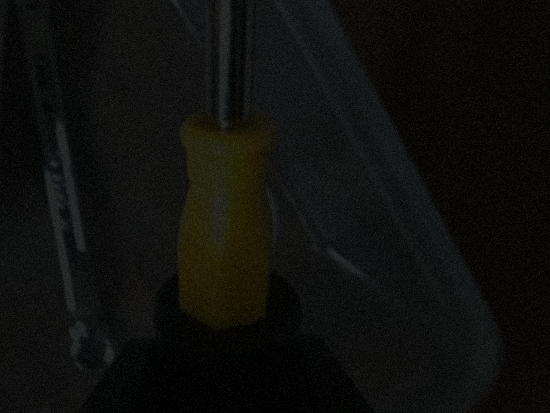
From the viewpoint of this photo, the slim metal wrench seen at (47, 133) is 0.229 metres away.
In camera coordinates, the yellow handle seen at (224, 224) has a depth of 0.080 metres.
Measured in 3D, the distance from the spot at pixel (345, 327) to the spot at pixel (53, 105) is 0.152 metres.
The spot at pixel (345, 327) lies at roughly 0.287 metres from the camera.
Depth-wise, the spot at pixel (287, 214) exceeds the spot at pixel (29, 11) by 0.050 metres.
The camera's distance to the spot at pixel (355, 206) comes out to 0.275 metres.
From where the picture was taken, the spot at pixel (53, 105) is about 0.227 metres away.
